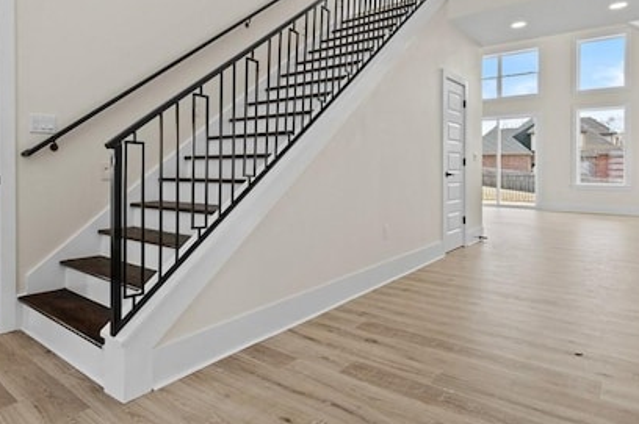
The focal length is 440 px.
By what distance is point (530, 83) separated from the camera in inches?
409

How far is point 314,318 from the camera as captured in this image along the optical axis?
3.08 m

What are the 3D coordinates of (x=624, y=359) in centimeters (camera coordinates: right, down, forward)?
(158, 76, 269)

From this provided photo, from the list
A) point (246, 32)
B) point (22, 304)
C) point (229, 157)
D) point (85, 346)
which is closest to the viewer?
point (85, 346)

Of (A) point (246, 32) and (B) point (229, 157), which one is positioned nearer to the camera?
(B) point (229, 157)

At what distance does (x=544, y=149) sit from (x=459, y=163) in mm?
5852

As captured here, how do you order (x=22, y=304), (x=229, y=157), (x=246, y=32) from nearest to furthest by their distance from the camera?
1. (x=22, y=304)
2. (x=229, y=157)
3. (x=246, y=32)

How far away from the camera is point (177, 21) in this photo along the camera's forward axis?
3.38 m

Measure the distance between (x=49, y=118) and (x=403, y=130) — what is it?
9.74 feet

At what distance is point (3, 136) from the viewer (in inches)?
92.4

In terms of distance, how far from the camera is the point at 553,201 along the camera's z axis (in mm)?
10314

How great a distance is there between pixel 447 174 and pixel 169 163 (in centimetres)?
309

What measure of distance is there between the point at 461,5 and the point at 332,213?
3.22 meters

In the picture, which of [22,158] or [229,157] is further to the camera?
[229,157]

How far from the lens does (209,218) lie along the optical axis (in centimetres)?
269

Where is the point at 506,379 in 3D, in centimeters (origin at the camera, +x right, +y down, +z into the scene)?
(88, 80, 238)

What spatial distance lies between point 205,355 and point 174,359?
204mm

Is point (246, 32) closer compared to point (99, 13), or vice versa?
point (99, 13)

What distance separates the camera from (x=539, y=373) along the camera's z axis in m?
2.46

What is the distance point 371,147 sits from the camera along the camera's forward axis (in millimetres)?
3652

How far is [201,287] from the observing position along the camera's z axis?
2272 mm

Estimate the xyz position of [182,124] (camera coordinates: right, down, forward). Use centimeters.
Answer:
(-123, -79, 370)

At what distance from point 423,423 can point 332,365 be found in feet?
1.90
